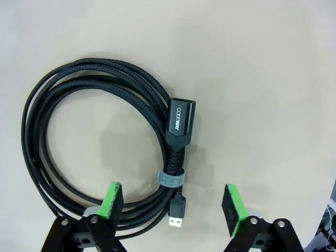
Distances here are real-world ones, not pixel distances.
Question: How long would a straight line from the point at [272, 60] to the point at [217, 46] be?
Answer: 48 millimeters

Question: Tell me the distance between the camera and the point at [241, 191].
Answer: 167 millimeters

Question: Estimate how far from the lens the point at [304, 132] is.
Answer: 150 millimeters

